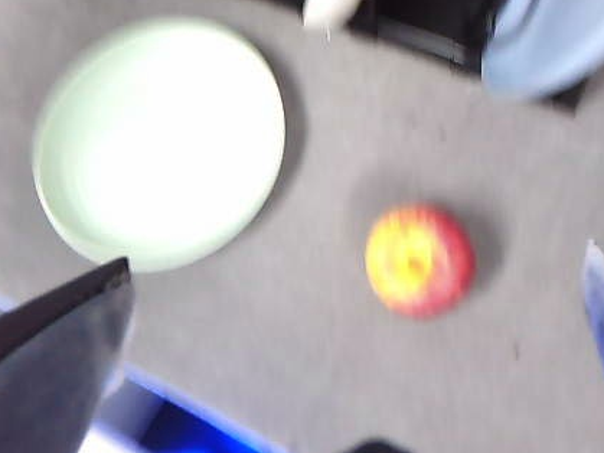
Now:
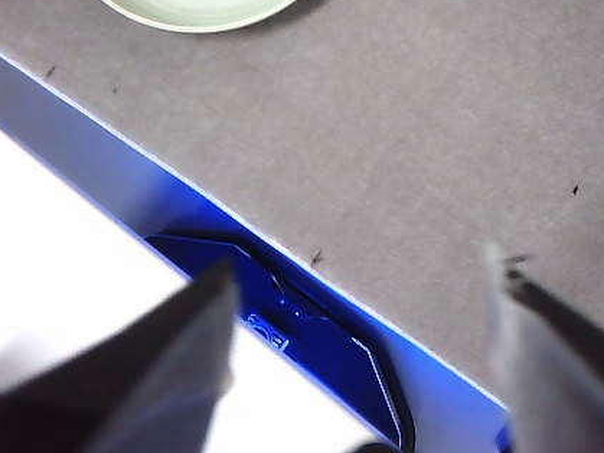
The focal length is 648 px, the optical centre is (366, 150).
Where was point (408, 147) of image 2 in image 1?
[363, 338]
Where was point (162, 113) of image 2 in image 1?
[143, 339]
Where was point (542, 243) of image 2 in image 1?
[495, 412]
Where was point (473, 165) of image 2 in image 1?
[422, 345]
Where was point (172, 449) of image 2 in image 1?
on the gripper
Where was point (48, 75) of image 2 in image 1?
hidden
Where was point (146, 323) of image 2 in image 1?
on the gripper
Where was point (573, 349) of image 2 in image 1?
on the gripper
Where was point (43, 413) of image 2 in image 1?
on the gripper
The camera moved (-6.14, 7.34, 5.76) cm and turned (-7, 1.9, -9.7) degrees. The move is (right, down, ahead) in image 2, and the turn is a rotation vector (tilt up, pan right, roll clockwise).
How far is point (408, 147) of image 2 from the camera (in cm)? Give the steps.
Match in image 1: (363, 338)
Lens distortion: small
Corrected for the turn = (363, 338) rotated by (7, -1.9, 9.7) degrees = (318, 250)
Shift in y = 250 - 147 = 103 px
Pixels from centre = 250 - 150 = 100 px
Depth = (focal length * move down - pixels from centre * move ahead) / shift = (648 * 7.34 - 100 * 5.76) / 103 = (4756.32 - 576) / 103 = 4180.32 / 103 = 40.6 cm
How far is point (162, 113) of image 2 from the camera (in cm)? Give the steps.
Match in image 1: (143, 339)
Lens distortion: small
Corrected for the turn = (143, 339) rotated by (7, -1.9, 9.7) degrees = (103, 217)
Shift in y = 217 - 113 = 104 px
Pixels from centre = 217 - 150 = 67 px
Depth = (focal length * move down - pixels from centre * move ahead) / shift = (648 * 7.34 - 67 * 5.76) / 104 = (4756.32 - 385.92) / 104 = 4370.4 / 104 = 42.0 cm
